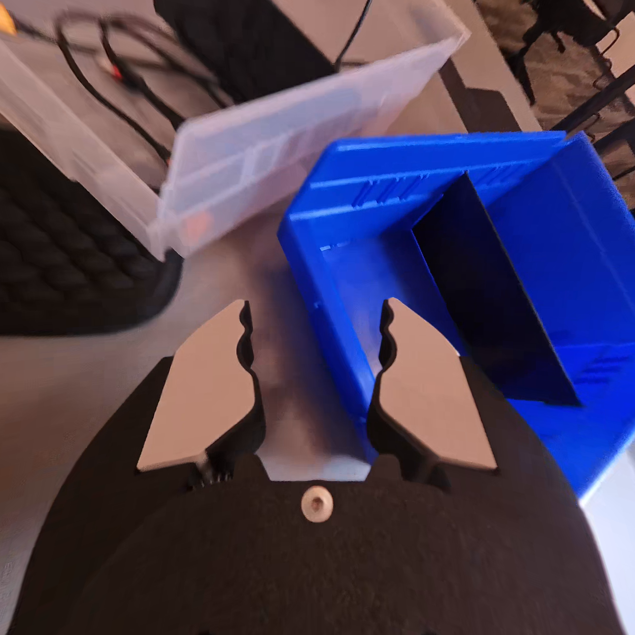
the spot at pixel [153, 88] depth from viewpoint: 21.9 cm
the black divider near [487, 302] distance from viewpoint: 23.1 cm
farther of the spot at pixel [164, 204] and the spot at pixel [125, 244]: The spot at pixel [125, 244]
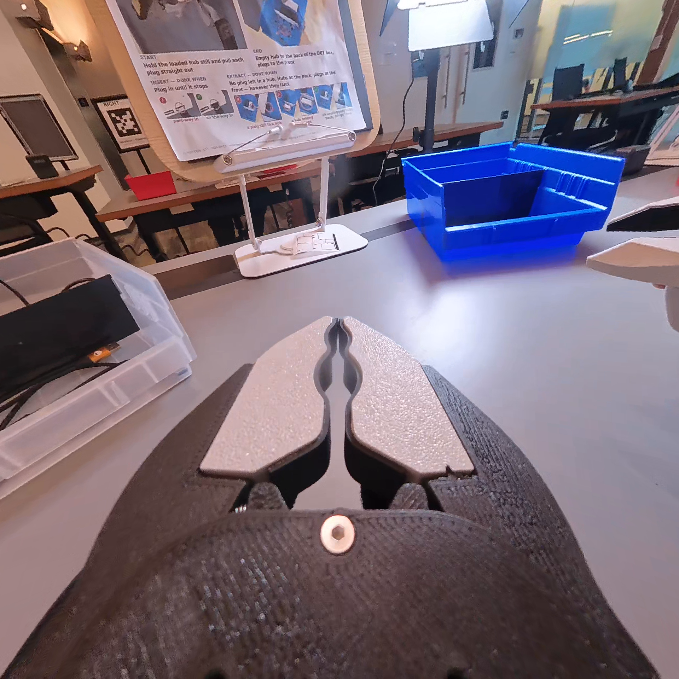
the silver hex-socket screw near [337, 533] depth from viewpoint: 5.2 cm
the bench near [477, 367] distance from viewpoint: 24.8 cm
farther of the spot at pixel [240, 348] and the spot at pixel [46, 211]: The spot at pixel [46, 211]
